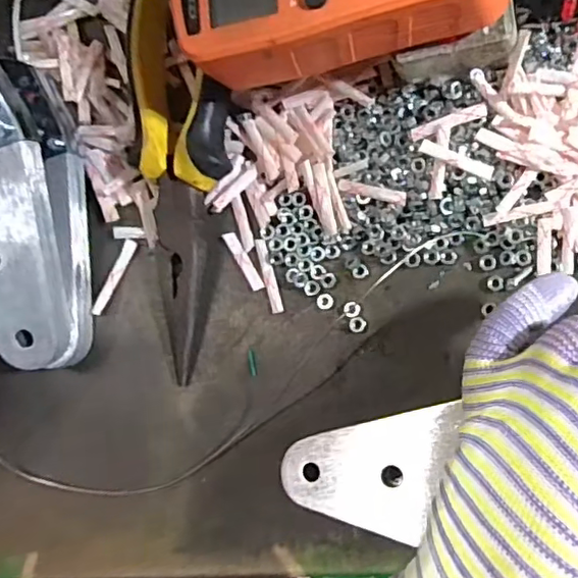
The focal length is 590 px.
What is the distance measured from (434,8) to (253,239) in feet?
0.431

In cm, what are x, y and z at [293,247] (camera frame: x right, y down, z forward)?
(0.6, -2.0, 27.8)

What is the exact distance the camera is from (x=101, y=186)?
31.1 cm

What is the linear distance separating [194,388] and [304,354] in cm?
5.5

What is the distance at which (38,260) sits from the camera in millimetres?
285

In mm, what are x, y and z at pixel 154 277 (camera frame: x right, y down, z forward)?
(-58, -6, 300)

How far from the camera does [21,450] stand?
0.313 m

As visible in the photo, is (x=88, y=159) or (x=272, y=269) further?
(x=88, y=159)

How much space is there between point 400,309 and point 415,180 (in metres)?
0.057

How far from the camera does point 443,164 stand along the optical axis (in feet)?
0.784

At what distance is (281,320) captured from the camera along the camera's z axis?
0.278 m

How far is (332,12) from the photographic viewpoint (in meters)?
0.214

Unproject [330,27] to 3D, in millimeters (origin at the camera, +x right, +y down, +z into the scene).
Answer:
(18, -97, 217)

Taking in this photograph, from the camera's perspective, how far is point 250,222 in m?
0.289

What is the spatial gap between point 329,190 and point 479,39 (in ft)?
0.294

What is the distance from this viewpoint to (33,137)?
0.286 metres

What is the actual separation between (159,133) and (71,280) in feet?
0.257

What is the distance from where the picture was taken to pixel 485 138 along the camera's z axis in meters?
0.234
